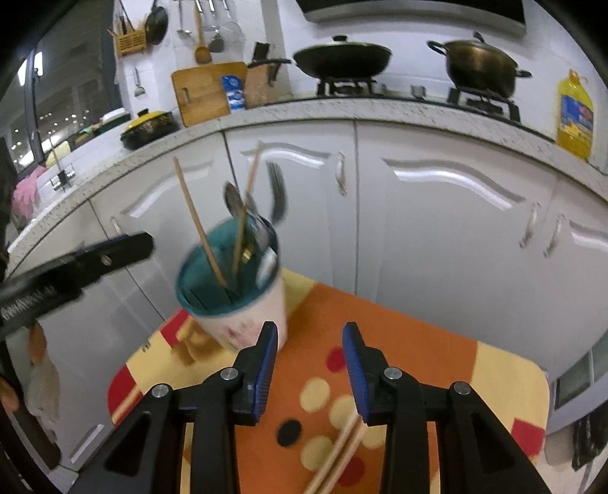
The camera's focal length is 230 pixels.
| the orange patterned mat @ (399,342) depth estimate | 275 mm |
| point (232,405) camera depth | 69 mm |
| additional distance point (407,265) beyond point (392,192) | 98 mm |
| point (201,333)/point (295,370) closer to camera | Point (295,370) |
